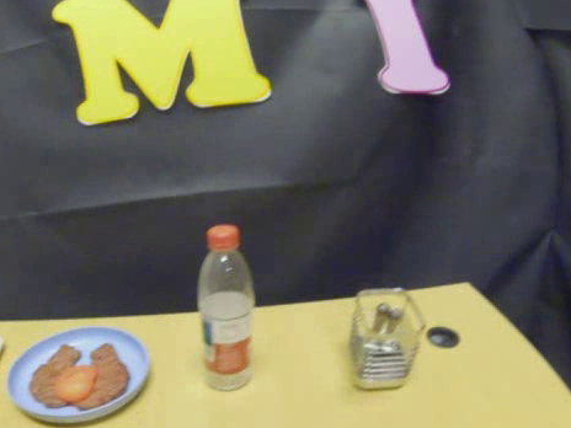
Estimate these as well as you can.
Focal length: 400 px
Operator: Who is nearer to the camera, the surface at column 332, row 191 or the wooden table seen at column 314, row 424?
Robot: the wooden table seen at column 314, row 424
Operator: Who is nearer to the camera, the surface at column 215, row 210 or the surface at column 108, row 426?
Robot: the surface at column 108, row 426
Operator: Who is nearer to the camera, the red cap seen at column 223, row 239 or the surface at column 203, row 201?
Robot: the red cap seen at column 223, row 239
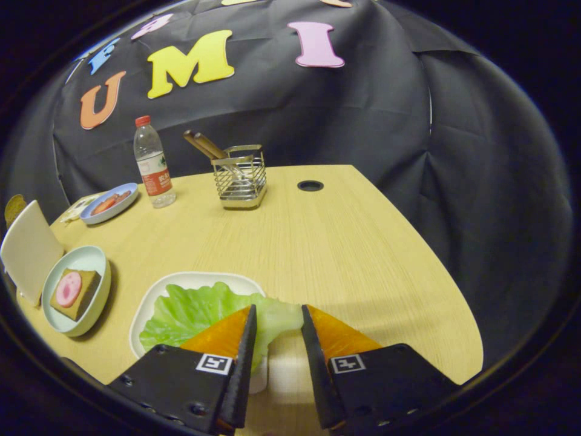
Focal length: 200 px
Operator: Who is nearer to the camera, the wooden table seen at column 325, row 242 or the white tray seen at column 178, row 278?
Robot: the white tray
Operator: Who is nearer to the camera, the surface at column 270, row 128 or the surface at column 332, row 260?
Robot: the surface at column 332, row 260
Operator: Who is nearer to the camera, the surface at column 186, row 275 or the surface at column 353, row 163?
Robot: the surface at column 186, row 275
